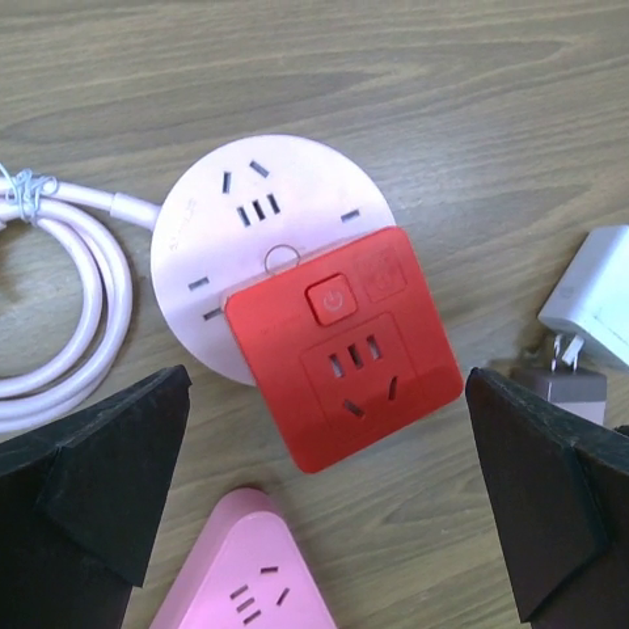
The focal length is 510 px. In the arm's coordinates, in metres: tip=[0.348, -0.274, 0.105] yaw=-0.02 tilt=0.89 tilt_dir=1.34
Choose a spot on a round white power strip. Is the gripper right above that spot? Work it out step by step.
Round white power strip: at (267, 202)
Spot straight below the gripper: (327, 377)
Gap right in the picture ≈ -0.011 m
Gap up in the picture ≈ 0.061 m
Picture right, in the arm's axes = (cos(yaw), sin(yaw)) = (cos(-0.02), sin(-0.02)) = (1.000, -0.020)
Picture up, in the arm's axes = (-sin(yaw), cos(yaw)) = (0.020, 1.000)
Move = gap right × picture right + gap up × picture up = -0.011 × (1.000, -0.020) + 0.061 × (0.020, 1.000) = (-0.010, 0.061) m
Goal = tip + move = (0.348, -0.274) + (-0.010, 0.061) = (0.338, -0.213) m
Length of the move = √((-0.010)² + 0.061²) = 0.062 m
Lined up (within 0.02 m)? 0.062 ≥ 0.02, so no
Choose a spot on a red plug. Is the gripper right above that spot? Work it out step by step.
Red plug: at (342, 341)
Spot straight below the gripper: (327, 377)
Gap right in the picture ≈ 0.005 m
Gap up in the picture ≈ 0.010 m
Picture right, in the arm's axes = (cos(yaw), sin(yaw)) = (cos(-0.02), sin(-0.02)) = (1.000, -0.020)
Picture up, in the arm's axes = (-sin(yaw), cos(yaw)) = (0.020, 1.000)
Move = gap right × picture right + gap up × picture up = 0.005 × (1.000, -0.020) + 0.010 × (0.020, 1.000) = (0.005, 0.010) m
Goal = tip + move = (0.348, -0.274) + (0.005, 0.010) = (0.353, -0.264) m
Length of the move = √(0.005² + 0.010²) = 0.011 m
Lined up (within 0.02 m)? 0.011 < 0.02, so yes
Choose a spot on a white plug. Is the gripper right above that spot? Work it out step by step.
White plug: at (620, 298)
Spot straight below the gripper: (327, 377)
Gap right in the picture ≈ 0.154 m
Gap up in the picture ≈ 0.024 m
Picture right, in the arm's axes = (cos(yaw), sin(yaw)) = (cos(-0.02), sin(-0.02)) = (1.000, -0.020)
Picture up, in the arm's axes = (-sin(yaw), cos(yaw)) = (0.020, 1.000)
Move = gap right × picture right + gap up × picture up = 0.154 × (1.000, -0.020) + 0.024 × (0.020, 1.000) = (0.154, 0.021) m
Goal = tip + move = (0.348, -0.274) + (0.154, 0.021) = (0.502, -0.253) m
Length of the move = √(0.154² + 0.021²) = 0.155 m
Lined up (within 0.02 m)? 0.155 ≥ 0.02, so no
